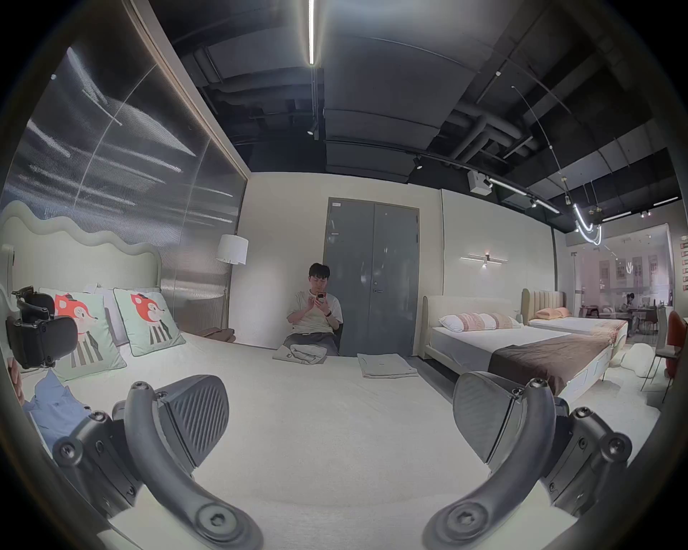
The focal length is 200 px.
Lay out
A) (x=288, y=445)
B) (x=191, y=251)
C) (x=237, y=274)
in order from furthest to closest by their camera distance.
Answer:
(x=237, y=274) → (x=191, y=251) → (x=288, y=445)

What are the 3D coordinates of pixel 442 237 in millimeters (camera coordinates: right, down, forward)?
(1598, -621, 3029)

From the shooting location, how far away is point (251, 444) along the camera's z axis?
0.38 metres

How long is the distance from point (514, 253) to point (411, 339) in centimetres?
273.3

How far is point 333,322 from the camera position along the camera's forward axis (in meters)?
1.82

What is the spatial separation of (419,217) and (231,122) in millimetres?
3723

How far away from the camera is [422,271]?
2967mm

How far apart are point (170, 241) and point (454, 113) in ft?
12.77

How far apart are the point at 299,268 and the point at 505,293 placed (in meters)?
3.66

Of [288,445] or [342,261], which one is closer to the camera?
[288,445]

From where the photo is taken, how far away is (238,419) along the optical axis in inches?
18.61

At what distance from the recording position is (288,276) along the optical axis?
2.82m

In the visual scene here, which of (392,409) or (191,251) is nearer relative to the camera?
(392,409)

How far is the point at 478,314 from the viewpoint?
258.6 centimetres

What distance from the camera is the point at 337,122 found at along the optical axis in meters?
1.89

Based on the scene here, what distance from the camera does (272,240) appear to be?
285.0 centimetres

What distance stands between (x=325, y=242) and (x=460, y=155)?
294.6 cm

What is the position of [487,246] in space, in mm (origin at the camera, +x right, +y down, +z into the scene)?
(2589, -534, 3057)

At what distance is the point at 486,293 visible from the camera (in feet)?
9.78

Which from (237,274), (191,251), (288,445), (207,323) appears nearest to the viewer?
(288,445)

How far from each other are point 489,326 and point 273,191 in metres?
3.79

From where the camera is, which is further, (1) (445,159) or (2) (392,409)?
(1) (445,159)

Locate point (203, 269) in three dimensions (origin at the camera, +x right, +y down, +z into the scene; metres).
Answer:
(-1.657, -0.084, 2.041)
